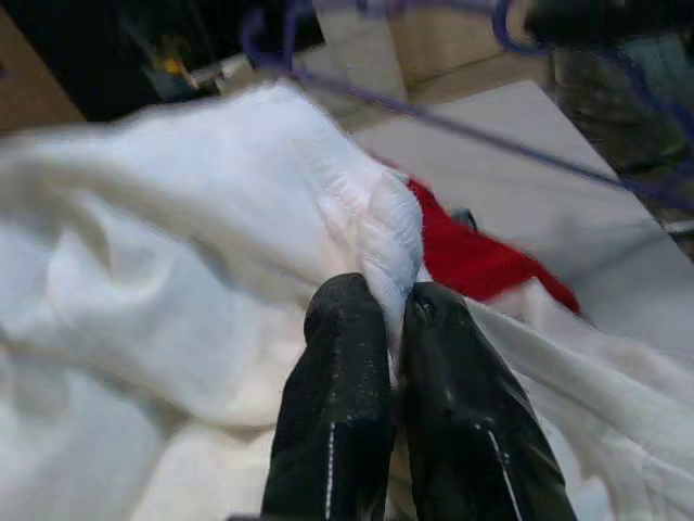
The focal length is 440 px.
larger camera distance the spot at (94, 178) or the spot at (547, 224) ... The spot at (547, 224).
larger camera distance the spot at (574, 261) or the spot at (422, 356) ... The spot at (574, 261).
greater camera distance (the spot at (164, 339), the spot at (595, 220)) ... The spot at (595, 220).
